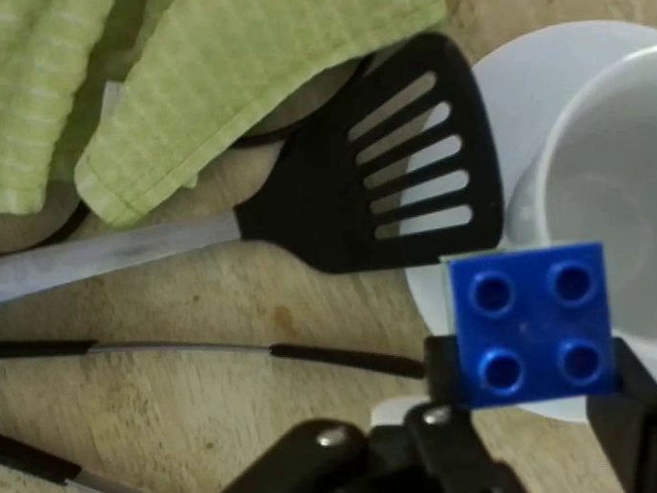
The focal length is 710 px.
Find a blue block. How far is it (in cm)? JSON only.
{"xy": [532, 326], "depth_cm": 14.9}
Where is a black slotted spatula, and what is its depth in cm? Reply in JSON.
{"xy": [324, 193], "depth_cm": 30.5}
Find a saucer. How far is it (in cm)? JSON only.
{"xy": [526, 82], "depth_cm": 30.7}
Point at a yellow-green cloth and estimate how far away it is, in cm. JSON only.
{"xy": [276, 37], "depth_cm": 28.9}
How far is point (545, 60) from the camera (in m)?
0.306
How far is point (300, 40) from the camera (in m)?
0.296
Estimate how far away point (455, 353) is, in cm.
15.5
